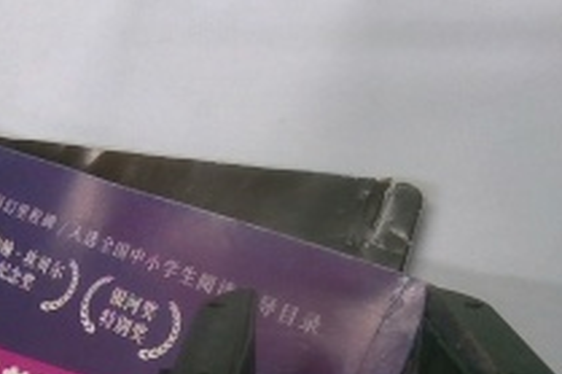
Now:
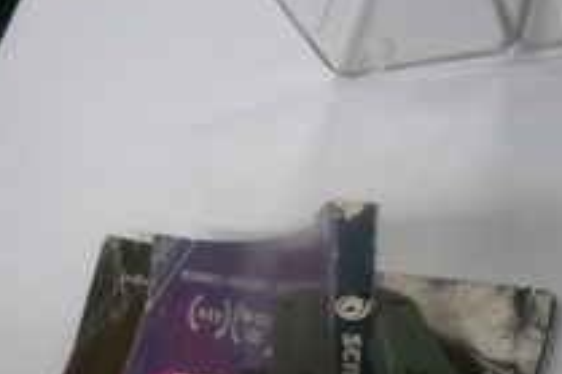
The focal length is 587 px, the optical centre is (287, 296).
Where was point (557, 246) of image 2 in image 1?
[429, 129]
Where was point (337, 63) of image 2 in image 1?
out of view
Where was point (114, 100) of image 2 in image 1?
out of view
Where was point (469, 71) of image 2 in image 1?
out of view
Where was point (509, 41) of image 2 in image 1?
out of view
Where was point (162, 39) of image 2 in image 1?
out of view
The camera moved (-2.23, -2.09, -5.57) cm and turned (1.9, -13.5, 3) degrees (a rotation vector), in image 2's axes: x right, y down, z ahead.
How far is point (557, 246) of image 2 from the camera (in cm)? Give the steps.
Same point in image 1: (429, 129)
Lens distortion: small
Corrected for the turn = (429, 129) rotated by (-1.9, 13.5, -3) degrees = (575, 125)
Parallax in y = 125 - 246 = -121 px
Pixels from centre = 125 - 296 = -171 px
Depth = (focal length * move down - pixels from centre * move ahead) / parallax = (587 * (-2.09) - (-171) * (-5.57)) / (-121) = (-1226.83 - 952.47) / (-121) = -2179.3 / (-121) = 18.0 cm
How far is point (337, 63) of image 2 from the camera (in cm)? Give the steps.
Same point in image 1: out of view, so can't triangulate
Depth by eye ~ 25.8 cm
